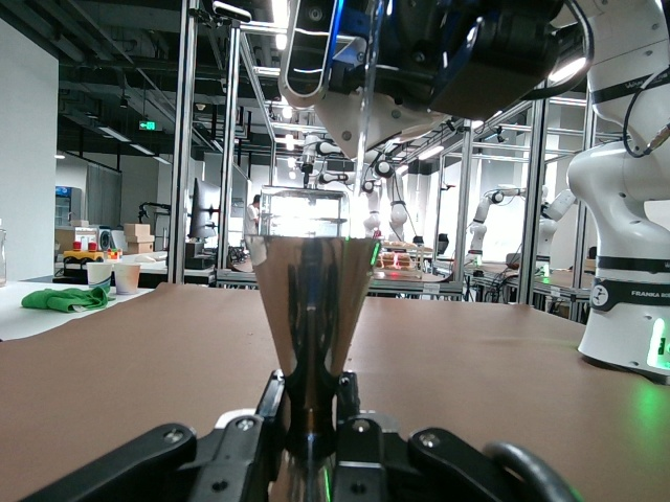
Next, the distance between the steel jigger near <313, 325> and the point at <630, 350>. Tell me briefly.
0.727 m

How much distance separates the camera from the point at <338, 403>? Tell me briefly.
0.142 m from the camera.

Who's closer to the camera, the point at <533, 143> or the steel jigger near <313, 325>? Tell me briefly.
the steel jigger near <313, 325>

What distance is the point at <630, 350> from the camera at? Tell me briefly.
Estimated at 0.654 m.

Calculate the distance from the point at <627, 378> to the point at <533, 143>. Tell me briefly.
Straight line: 0.928 m.

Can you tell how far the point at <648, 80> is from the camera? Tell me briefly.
Approximately 0.619 m.

